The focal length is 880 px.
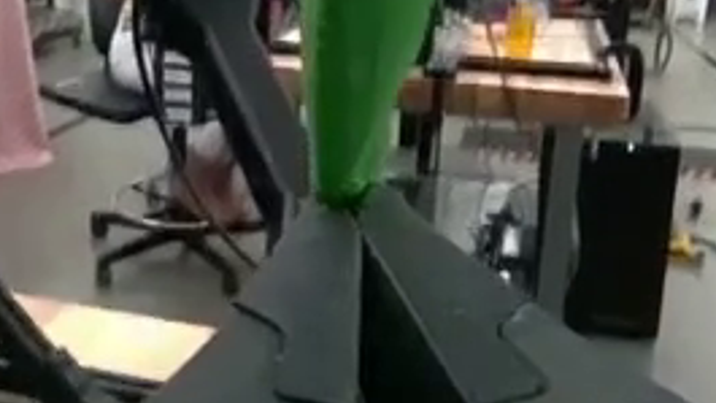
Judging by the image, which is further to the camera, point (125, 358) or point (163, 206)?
point (163, 206)

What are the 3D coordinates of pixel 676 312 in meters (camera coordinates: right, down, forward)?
(0.917, 0.311, 2.749)

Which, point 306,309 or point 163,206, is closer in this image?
point 306,309

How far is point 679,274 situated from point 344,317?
309.9 cm

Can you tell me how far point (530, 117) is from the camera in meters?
1.760

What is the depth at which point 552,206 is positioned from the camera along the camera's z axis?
1911 millimetres

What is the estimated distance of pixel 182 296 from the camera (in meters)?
2.546

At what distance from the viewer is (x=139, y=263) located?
274.5 centimetres

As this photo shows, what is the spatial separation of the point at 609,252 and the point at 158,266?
131.5 centimetres

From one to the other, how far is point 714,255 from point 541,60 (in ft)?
5.171

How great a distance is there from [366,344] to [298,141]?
1.482ft

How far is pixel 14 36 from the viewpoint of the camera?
3385mm

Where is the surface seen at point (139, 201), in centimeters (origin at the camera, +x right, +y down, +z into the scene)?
(-76.4, 0.0, 299.7)

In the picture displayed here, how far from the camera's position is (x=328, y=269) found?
8.5 centimetres

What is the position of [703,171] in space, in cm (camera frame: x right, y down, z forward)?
(147.0, -14.4, 398.6)

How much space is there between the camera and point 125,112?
7.301ft

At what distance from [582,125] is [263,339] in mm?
1737

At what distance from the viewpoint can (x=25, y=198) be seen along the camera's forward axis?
3.203 meters

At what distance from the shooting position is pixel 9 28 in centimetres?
336.5

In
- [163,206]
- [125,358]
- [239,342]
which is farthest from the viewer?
[163,206]

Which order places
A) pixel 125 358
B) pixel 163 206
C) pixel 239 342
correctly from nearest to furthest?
pixel 239 342 < pixel 125 358 < pixel 163 206

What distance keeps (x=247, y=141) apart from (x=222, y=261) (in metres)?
2.230
